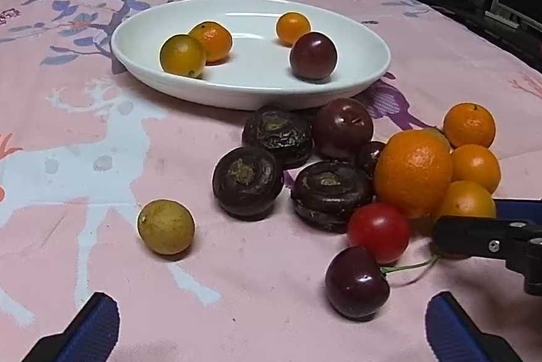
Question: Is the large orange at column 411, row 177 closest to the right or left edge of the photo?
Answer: Right.

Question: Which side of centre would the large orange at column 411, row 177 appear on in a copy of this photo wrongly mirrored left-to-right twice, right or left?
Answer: Right.

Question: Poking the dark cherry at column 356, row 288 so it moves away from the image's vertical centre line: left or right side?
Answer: Left.

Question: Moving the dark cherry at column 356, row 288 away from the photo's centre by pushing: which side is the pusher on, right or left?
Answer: Left.

